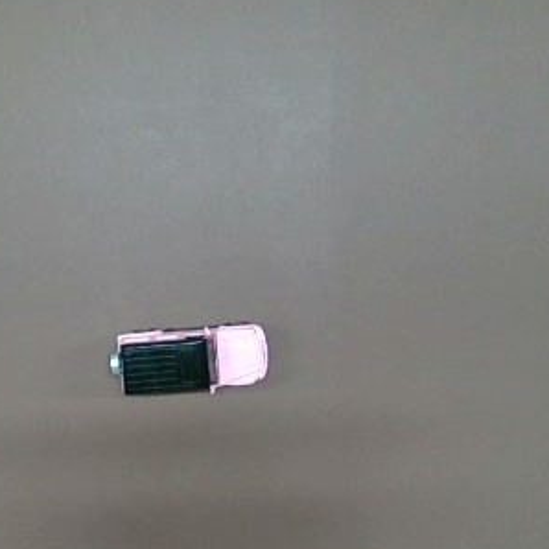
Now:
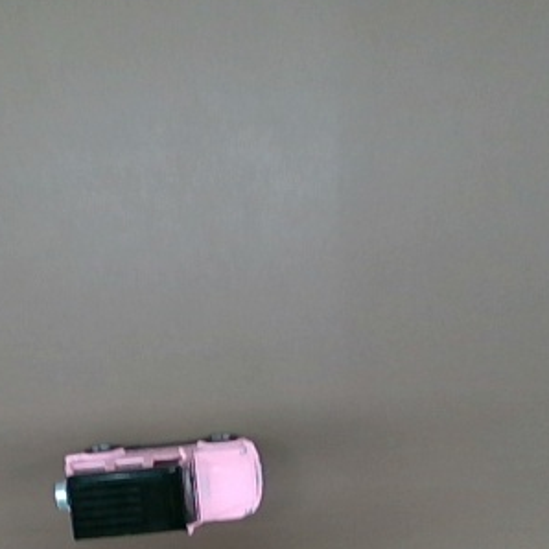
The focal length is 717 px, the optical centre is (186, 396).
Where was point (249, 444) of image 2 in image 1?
[258, 328]
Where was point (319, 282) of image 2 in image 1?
[315, 202]
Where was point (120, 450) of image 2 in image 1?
[159, 331]
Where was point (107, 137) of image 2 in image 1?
[153, 86]
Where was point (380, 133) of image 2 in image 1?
[365, 84]
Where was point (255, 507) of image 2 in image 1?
[262, 376]
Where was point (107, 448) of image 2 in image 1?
[149, 329]
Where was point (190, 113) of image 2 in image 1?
[217, 67]
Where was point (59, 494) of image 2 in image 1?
[113, 361]
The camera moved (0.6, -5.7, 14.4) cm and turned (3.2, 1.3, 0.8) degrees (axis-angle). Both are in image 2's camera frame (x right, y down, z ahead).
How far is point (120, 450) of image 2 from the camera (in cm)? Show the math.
Match in image 1: (159, 331)
Lens distortion: small
Without the rotation = (159, 331) rotated by (-3.2, -1.3, -0.8) degrees = (142, 372)
Parallax in y = 372 − 450 = -78 px
Pixels from centre = 372 − 396 = -24 px
Depth = (focal length × move down − pixels from centre × move ahead) / parallax = (717 × (-5.7) − (-24) × 14.4) / (-78) = (-4086.9 − (-345.6)) / (-78) = -3741.3 / (-78) = 48.0 cm
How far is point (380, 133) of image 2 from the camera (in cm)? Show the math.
Match in image 1: (365, 84)
Lens distortion: small
Without the rotation = (365, 84) rotated by (-3.2, -1.3, -0.8) degrees = (340, 130)
Parallax in x = 340 − 380 = -40 px
Pixels from centre = 340 − 186 = 154 px
Depth = (focal length × move right − pixels from centre × move ahead) / parallax = (717 × 0.6 − 154 × 14.4) / (-40) = (430.2 − 2217.6) / (-40) = -1787.4 / (-40) = 44.7 cm
